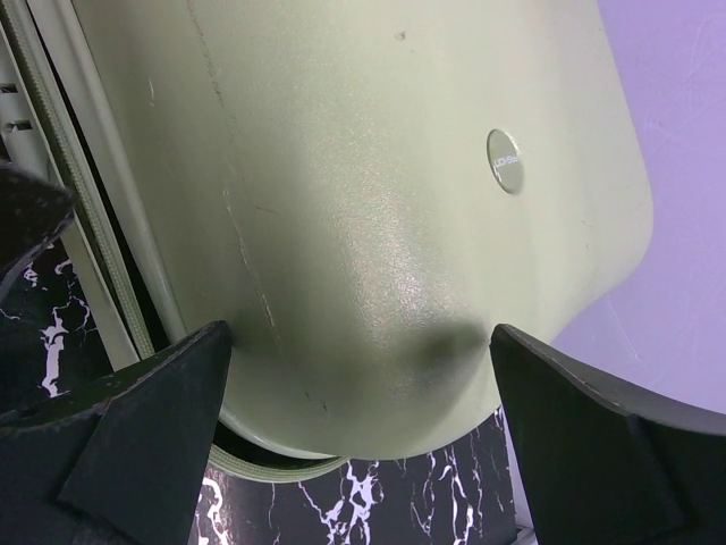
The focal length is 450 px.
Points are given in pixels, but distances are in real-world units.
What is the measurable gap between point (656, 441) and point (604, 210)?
0.232 metres

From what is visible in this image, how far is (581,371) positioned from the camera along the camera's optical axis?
0.323 feet

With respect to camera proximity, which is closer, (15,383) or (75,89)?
(75,89)

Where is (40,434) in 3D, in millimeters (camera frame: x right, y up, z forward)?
(-45, -22, 61)

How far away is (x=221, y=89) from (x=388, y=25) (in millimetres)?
60

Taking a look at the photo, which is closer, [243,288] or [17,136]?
[243,288]

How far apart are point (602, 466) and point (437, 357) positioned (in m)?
0.064

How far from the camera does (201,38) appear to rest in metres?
0.124

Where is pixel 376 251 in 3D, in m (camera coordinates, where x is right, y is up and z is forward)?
(0.002, 0.008, 0.132)

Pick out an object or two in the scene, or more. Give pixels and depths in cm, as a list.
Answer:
- green shell (373, 262): 13.1 cm

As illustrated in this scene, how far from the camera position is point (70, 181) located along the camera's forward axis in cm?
14.8

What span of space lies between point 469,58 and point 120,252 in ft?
0.494

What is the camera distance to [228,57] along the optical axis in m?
0.124

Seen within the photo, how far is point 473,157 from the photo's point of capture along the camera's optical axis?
167 millimetres

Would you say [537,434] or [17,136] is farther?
[17,136]

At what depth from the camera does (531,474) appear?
114mm

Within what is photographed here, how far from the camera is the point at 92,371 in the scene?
263 millimetres

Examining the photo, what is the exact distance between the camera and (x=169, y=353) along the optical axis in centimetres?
11.1
